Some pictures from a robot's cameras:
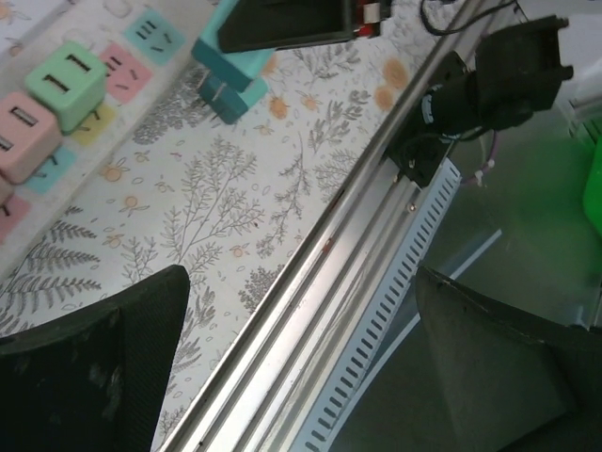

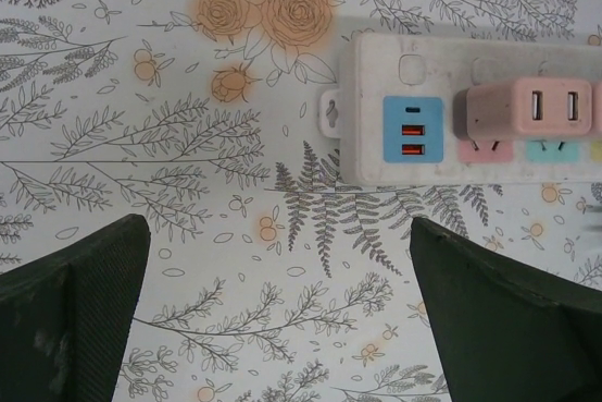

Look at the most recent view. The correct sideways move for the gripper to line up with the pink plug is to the right.
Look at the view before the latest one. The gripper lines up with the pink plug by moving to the left.
